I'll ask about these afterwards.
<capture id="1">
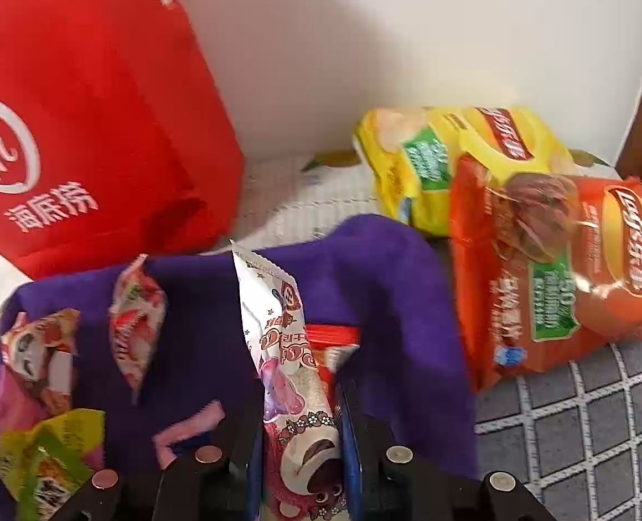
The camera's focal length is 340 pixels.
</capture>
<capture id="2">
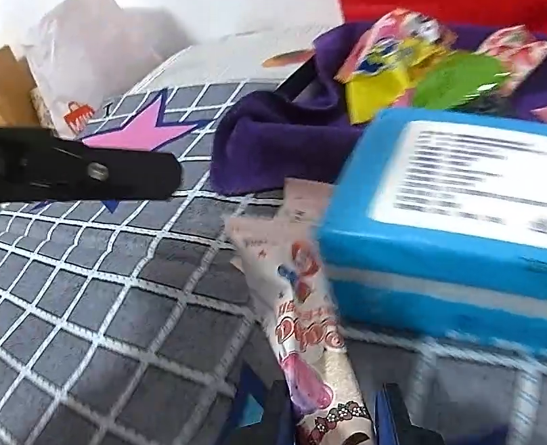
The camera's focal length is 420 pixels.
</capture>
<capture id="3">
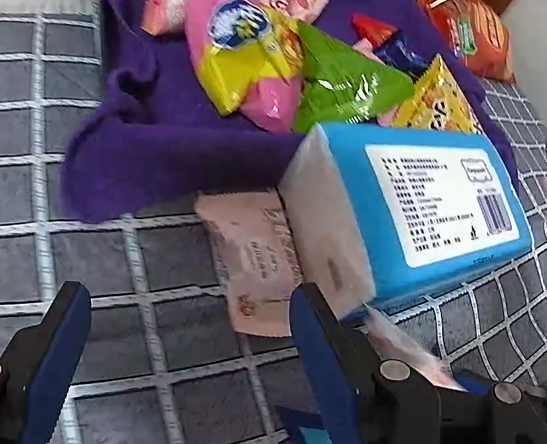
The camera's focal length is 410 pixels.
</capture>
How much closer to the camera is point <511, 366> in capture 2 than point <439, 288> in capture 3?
10 centimeters
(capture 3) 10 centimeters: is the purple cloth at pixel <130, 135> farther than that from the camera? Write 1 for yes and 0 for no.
1
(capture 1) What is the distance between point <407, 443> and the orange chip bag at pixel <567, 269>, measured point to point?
12 centimeters
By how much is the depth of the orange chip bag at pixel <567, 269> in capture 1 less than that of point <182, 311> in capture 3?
4 centimeters
